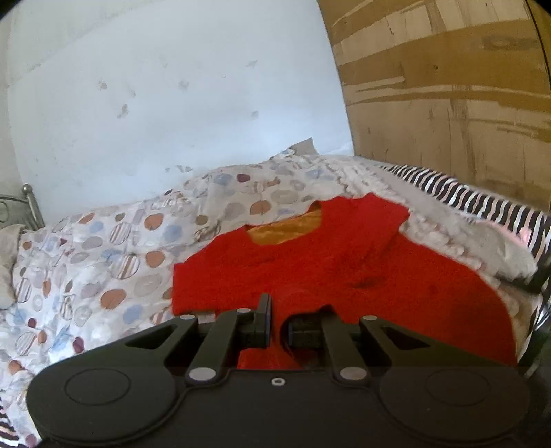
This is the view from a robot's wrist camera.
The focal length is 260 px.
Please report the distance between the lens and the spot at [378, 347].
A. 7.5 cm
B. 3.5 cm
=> A
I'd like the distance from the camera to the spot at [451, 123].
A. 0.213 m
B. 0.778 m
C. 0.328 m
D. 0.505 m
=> B
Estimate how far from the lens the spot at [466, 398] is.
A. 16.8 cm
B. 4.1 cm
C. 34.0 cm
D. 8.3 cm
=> B
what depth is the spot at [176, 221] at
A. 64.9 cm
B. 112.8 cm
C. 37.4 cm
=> A
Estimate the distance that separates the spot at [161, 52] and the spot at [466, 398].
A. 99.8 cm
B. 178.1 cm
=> B
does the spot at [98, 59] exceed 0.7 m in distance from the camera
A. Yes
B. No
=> A
